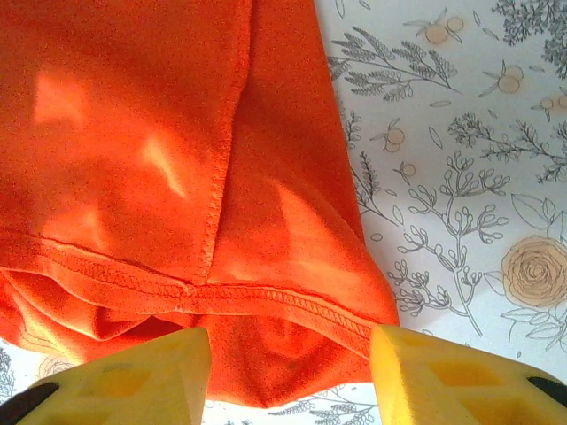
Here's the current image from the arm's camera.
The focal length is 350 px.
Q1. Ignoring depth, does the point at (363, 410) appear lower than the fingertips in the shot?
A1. Yes.

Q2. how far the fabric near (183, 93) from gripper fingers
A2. 0.141 metres.

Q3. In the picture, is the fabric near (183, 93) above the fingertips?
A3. Yes.

